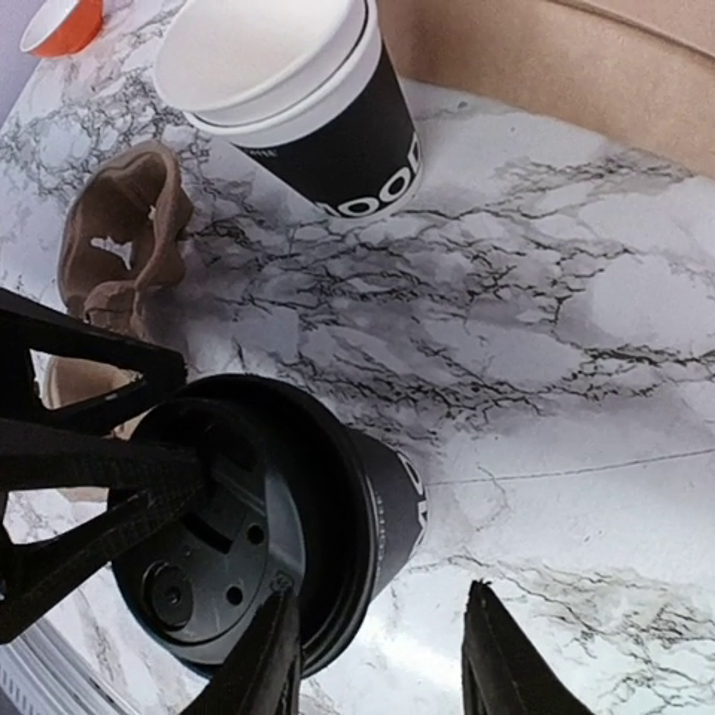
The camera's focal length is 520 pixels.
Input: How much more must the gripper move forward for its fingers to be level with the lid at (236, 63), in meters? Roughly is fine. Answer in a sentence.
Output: Depth-wise, along the approach, the lid at (236, 63) lies in front of the fingers by 0.12 meters.
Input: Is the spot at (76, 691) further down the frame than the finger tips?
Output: Yes.
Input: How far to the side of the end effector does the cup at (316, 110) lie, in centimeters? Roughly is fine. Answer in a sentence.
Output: The left/right displacement of the cup at (316, 110) relative to the tool tip is 2 centimeters to the left.
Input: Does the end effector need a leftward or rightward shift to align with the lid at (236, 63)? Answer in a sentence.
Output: The side of the gripper that the lid at (236, 63) is on is the left.
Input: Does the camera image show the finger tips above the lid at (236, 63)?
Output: No.
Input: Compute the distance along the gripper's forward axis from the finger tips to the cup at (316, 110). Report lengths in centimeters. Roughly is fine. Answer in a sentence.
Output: Counting only the direction the gripper points, the cup at (316, 110) is ahead of the jaw tips by 12 centimeters.
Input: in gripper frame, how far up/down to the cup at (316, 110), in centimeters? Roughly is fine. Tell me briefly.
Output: Shift 9 centimeters up.
